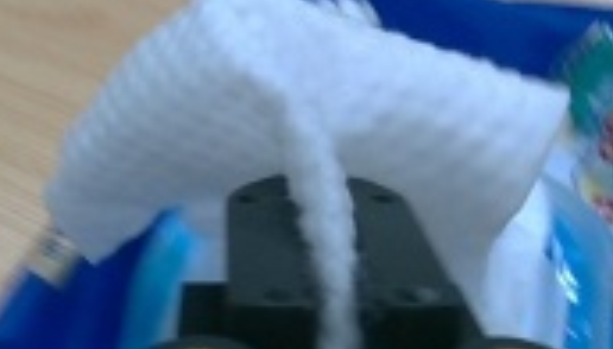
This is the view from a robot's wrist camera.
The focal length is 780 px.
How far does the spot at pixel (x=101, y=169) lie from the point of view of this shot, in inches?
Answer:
Approximately 4.8 in.
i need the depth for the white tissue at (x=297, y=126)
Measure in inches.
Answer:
Around 3.9 in.
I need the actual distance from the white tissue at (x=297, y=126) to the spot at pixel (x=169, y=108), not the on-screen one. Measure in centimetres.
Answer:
2.0 cm or so.
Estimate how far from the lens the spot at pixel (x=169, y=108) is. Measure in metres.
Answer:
Somewhere near 0.108 m.
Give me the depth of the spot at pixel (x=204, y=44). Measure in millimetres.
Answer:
I'd say 103 mm.
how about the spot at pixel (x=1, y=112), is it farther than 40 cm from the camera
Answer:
No
